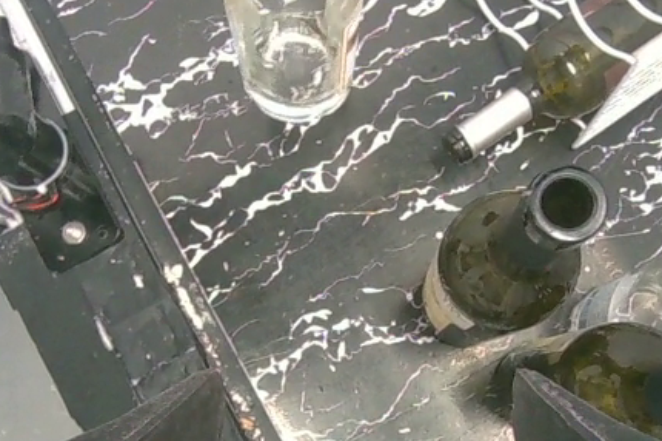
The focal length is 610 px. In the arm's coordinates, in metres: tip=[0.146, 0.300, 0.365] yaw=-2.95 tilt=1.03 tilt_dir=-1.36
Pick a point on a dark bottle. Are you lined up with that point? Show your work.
Dark bottle: at (628, 369)
Going straight down, the gripper lands at: (381, 399)
Offset right in the image ≈ 0.117 m
Offset up in the image ≈ 0.012 m
Image right, in the arm's axes = (cos(yaw), sin(yaw)) = (cos(-2.95), sin(-2.95)) = (-0.982, -0.190)
Image up, in the arm's axes = (-sin(yaw), cos(yaw)) = (0.190, -0.982)
Move = offset right · image right + offset up · image up = 0.117 · (-0.982, -0.190) + 0.012 · (0.190, -0.982) = (-0.113, -0.034) m
Goal = tip + move = (0.146, 0.300) + (-0.113, -0.034) = (0.033, 0.266) m
Distance to move = √((-0.113)² + (-0.034)²) = 0.118 m
Lined up (within 0.02 m)? 0.118 ≥ 0.02, so no
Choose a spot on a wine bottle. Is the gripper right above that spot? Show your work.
Wine bottle: at (571, 74)
Going straight down, the gripper lands at: (381, 399)
Offset right in the image ≈ 0.146 m
Offset up in the image ≈ 0.243 m
Image right, in the arm's axes = (cos(yaw), sin(yaw)) = (cos(-2.95), sin(-2.95)) = (-0.982, -0.190)
Image up, in the arm's axes = (-sin(yaw), cos(yaw)) = (0.190, -0.982)
Move = offset right · image right + offset up · image up = 0.146 · (-0.982, -0.190) + 0.243 · (0.190, -0.982) = (-0.097, -0.266) m
Goal = tip + move = (0.146, 0.300) + (-0.097, -0.266) = (0.049, 0.034) m
Distance to move = √((-0.097)² + (-0.266)²) = 0.283 m
Lined up (within 0.02 m)? 0.283 ≥ 0.02, so no
